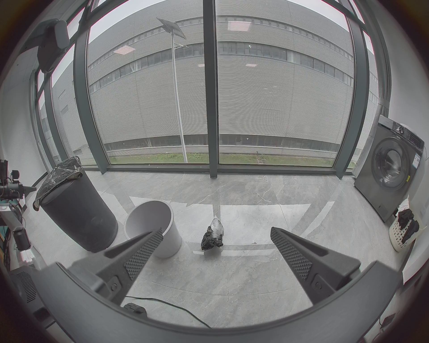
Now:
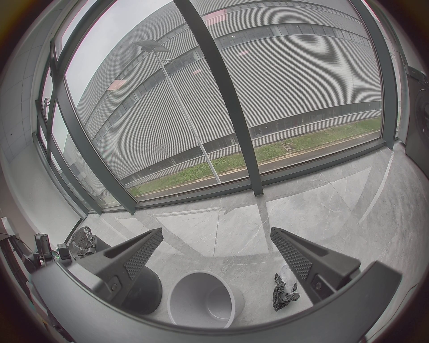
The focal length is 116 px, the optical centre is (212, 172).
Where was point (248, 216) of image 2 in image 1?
[200, 188]
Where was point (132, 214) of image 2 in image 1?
[102, 173]
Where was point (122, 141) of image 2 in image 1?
[119, 105]
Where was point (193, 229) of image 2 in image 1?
[155, 191]
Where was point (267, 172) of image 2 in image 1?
[226, 164]
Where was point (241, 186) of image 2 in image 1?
[202, 168]
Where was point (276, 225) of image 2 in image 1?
[218, 197]
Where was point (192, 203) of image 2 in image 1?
[159, 173]
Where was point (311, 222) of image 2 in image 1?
[244, 201]
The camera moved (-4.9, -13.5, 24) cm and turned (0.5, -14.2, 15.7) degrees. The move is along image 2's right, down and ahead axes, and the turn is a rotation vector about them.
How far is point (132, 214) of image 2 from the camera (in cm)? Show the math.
In image 1: (102, 173)
Lens distortion: too large to triangulate
Depth by eye: about 118.2 cm
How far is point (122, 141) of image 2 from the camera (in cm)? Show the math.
In image 1: (119, 105)
Lens distortion: too large to triangulate
Depth by eye: about 79.8 cm
